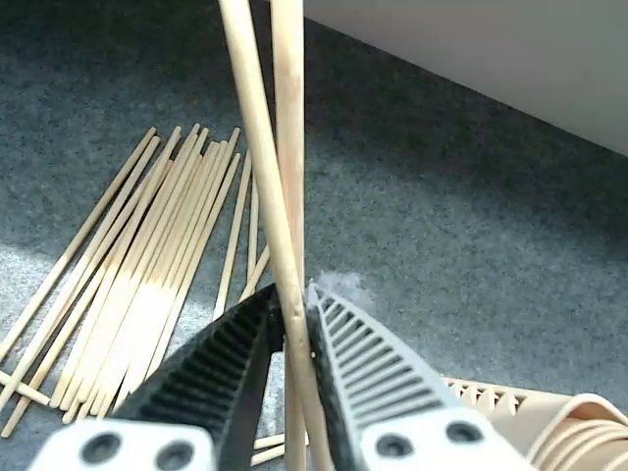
Along the optical axis, pixel <209, 304> lies beyond pixel <463, 434> by 12in.
Straight-line distance, pixel <209, 304> to pixel <463, 434>: 13in.
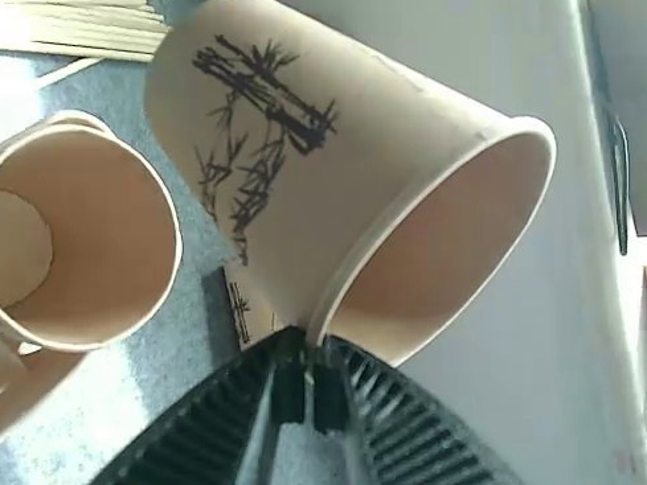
Straight-line distance, pixel <97, 107> to pixel <629, 484>: 20in.
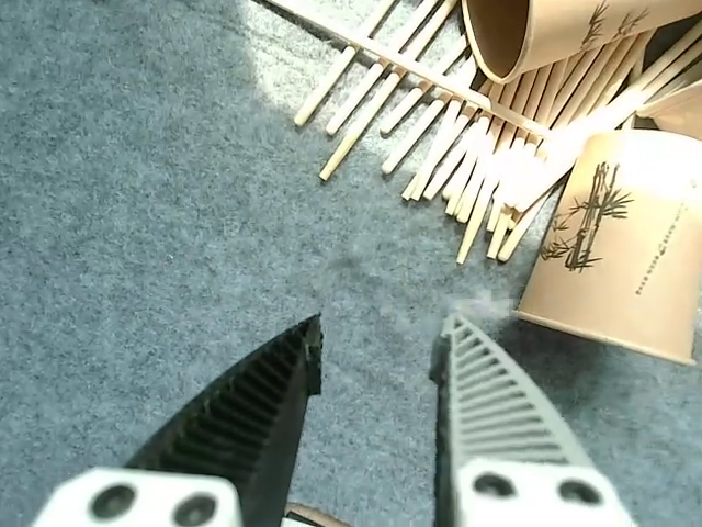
Straight-line distance, the chopsticks near <461, 144> to pixel <251, 210>: 5in.
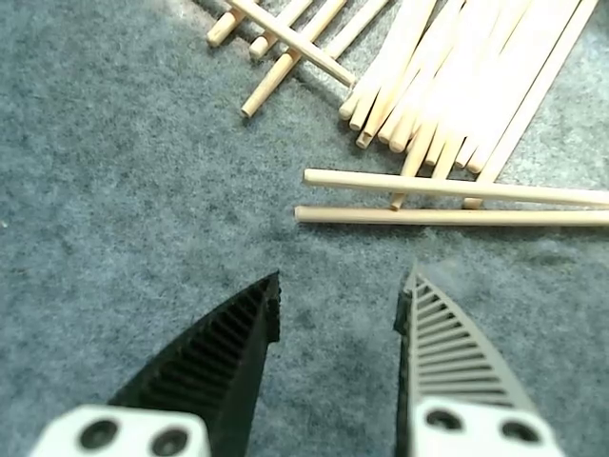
Straight-line distance, pixel <395, 74> to the worktop near <125, 190>: 5in.
